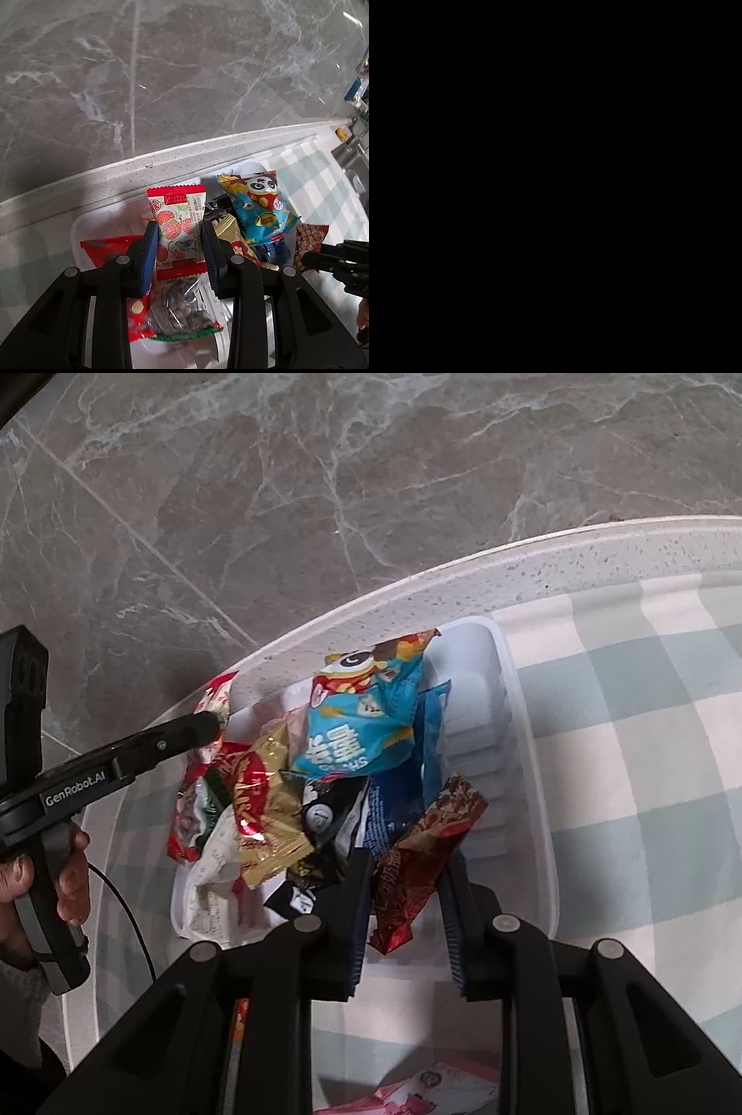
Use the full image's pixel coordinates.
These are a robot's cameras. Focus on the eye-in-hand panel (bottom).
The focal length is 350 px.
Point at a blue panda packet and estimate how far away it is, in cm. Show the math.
Location: (361, 715)
Opposite edges: (311, 693), (416, 713)
Span in the image = √((416 - 311)² + (713 - 693)²) = 107 px
Actual span ≈ 4.9 cm
Depth = focal length · actual span / span in the image = 350 · 4.9 / 107 = 16.0 cm
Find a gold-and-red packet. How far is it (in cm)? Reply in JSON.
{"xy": [265, 806], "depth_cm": 16.4}
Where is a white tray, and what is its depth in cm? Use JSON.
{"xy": [522, 738], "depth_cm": 15.3}
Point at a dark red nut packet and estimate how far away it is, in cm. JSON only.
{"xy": [418, 859], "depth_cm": 10.7}
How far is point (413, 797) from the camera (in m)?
0.171
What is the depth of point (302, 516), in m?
0.165
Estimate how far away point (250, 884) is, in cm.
16.6
